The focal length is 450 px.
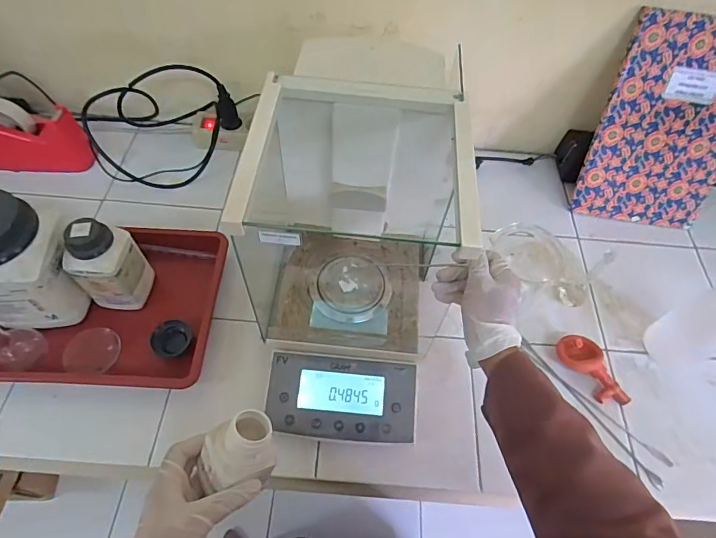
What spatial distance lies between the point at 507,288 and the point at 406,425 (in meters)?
0.217

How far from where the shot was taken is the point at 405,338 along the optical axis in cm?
58.4

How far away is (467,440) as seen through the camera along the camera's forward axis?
1.884 feet

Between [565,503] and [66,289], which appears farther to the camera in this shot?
[66,289]

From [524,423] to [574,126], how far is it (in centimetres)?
61.5

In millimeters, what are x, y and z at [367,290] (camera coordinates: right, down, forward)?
(13, 29, 610)

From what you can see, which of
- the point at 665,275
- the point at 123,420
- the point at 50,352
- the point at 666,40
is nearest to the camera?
the point at 50,352

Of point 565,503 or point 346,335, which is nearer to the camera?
point 565,503

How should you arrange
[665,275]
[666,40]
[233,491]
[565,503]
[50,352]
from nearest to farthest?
[565,503] → [233,491] → [50,352] → [666,40] → [665,275]

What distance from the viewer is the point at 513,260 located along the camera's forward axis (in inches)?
28.56

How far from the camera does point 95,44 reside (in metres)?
0.978

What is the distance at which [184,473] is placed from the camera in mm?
408

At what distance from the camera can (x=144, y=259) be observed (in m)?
0.636

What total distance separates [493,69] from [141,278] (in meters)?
0.664

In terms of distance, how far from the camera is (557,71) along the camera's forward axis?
76.2 centimetres

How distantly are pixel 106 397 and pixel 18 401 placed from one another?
0.459ft

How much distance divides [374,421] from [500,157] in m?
0.566

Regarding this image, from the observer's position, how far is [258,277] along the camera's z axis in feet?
1.969

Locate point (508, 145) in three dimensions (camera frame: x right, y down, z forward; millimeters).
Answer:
(285, -234, 846)

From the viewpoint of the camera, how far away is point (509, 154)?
0.852 metres

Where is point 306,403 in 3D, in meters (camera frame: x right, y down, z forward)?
(-0.064, 0.166, 0.549)

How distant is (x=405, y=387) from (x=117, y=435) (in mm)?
640

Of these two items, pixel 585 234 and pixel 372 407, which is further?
pixel 585 234
